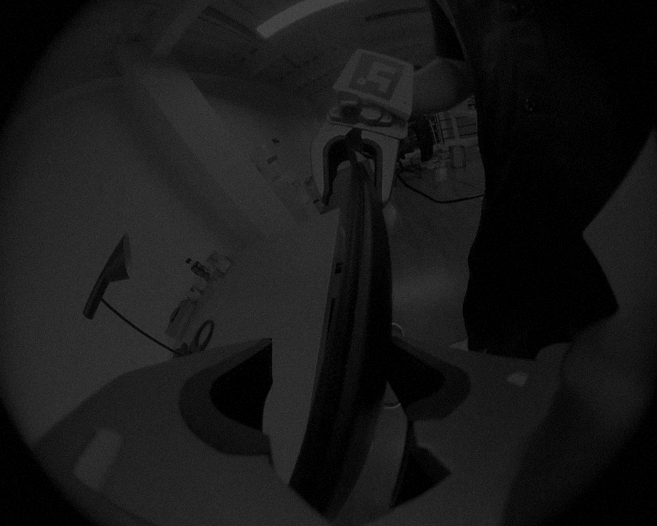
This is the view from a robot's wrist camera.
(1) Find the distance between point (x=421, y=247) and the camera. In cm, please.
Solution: 119 cm
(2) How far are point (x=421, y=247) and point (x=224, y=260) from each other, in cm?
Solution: 147 cm
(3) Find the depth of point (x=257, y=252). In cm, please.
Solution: 77 cm
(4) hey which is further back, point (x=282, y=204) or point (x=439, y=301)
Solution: Point (x=282, y=204)
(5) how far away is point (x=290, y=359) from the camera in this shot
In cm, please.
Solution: 30 cm
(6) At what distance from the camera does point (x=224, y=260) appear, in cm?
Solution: 82 cm
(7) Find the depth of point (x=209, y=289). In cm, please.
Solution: 80 cm
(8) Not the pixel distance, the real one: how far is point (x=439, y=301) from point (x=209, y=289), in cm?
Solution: 146 cm
